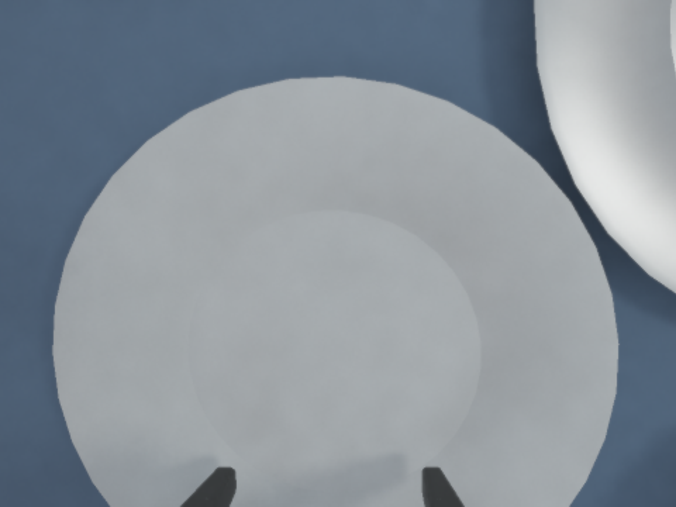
Where along the depth axis is the plate at pixel (334,310), counting from the camera (inches)? Number only.
Answer:
5.7
need distance point (57,44) to point (6,206)
I need it in inches. Number only.
Answer:
2.3
How far does point (97,7) lie from the point of view of this shot (inches)? Number only.
Answer:
5.7
which one closer to camera, point (24,431) or point (183,254)?
Answer:
point (183,254)
From the camera, how far is point (57,44) (inches)? Number only.
Answer:
5.8
Quick one: depth of point (283,454) (inches)? Number only.
Answer:
6.1
If you stretched a string from the plate at pixel (334,310) straight to point (45,396), how long would it be (inches)? Number only.
Answer:
4.5
